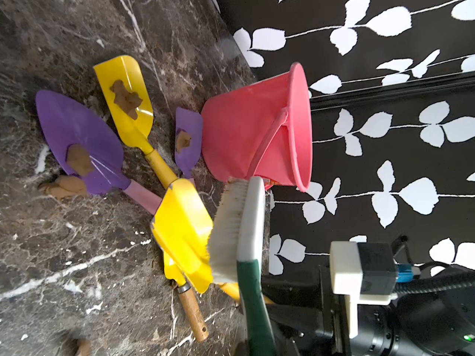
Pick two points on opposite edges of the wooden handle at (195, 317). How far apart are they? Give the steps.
Physical span ~ 7.8 cm
Edge pixels: (185, 291), (204, 339)
Apparent span = sqrt((204 - 185)**2 + (339 - 291)**2) = 52 px
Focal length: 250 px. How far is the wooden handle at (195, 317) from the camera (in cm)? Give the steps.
Distance from the camera = focal length * physical span / apparent span = 250 * 7.8 / 52 = 37.5 cm
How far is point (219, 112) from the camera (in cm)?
43.5
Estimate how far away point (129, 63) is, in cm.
28.8
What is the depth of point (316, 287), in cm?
26.0
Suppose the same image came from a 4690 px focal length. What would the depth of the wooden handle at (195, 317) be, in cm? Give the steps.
Distance from the camera = focal length * physical span / apparent span = 4690 * 7.8 / 52 = 703.5 cm
